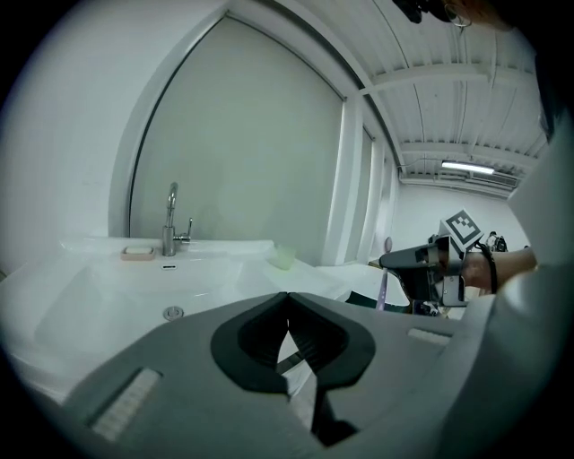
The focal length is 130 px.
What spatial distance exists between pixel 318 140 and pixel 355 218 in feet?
3.788

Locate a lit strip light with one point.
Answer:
(466, 167)

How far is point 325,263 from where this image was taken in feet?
4.571

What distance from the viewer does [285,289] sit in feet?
1.321

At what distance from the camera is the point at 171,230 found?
393 mm

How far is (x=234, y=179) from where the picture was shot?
705 mm

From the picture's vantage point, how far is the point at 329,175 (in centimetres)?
127.7

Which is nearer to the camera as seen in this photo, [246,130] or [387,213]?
[246,130]

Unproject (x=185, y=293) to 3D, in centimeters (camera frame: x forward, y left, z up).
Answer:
(39.1, 36.8, -23.3)

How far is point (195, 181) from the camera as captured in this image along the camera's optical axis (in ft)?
1.876

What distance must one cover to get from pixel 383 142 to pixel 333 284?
8.766 feet

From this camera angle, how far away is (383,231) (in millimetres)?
2497

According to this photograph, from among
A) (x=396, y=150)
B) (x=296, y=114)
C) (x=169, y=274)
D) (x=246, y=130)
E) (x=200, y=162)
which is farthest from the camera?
(x=396, y=150)

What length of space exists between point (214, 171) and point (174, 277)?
531 mm

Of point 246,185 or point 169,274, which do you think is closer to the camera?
point 169,274

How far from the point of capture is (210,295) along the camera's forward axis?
17.13 inches

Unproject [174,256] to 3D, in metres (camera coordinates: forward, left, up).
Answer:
(0.402, 0.410, -0.102)

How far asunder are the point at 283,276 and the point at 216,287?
0.269m
